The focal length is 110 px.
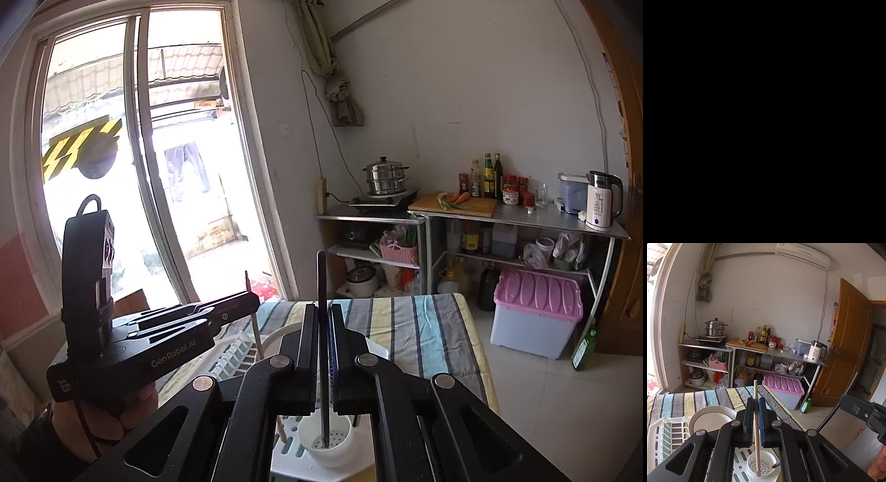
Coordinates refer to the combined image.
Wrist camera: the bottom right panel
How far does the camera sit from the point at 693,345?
1.084 metres

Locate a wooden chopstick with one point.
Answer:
(756,408)

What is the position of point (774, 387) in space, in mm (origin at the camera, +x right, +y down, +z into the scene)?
(104, 296, 1328)

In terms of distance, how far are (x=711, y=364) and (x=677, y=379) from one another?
58.6 centimetres

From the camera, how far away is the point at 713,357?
4.001 feet

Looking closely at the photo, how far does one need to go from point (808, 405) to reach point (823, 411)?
1.432 ft

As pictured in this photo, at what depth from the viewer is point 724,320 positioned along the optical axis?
1.467 metres

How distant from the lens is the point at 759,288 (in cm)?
134.0

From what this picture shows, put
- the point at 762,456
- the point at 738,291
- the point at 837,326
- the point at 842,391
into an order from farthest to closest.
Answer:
the point at 842,391
the point at 738,291
the point at 837,326
the point at 762,456

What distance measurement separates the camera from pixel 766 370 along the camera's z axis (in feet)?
5.114

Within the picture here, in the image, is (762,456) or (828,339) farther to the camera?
(828,339)

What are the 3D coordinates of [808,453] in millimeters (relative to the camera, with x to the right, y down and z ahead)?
(29, 58, 52)

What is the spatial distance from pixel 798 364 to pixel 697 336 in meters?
1.546

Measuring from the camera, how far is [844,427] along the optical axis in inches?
47.90

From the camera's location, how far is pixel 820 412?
1504 mm

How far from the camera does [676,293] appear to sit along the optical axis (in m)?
0.755

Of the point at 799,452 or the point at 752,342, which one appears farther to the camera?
the point at 752,342

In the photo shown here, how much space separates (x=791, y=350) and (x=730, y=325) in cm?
91.7
